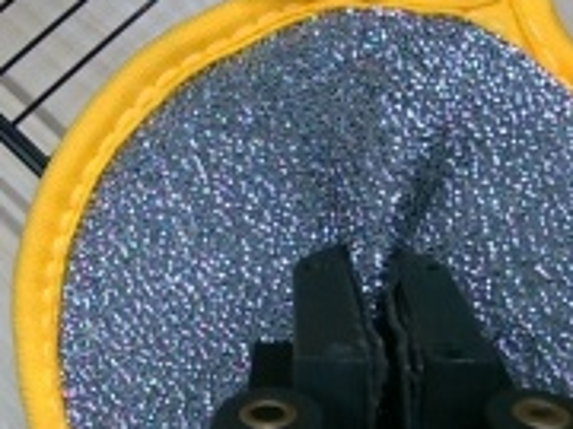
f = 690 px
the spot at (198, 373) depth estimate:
0.122 m
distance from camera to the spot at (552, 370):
0.119 m
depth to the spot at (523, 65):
0.131 m
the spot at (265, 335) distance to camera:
0.121 m
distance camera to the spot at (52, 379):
0.129 m
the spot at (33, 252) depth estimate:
0.136 m
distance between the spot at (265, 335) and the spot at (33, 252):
0.050 m
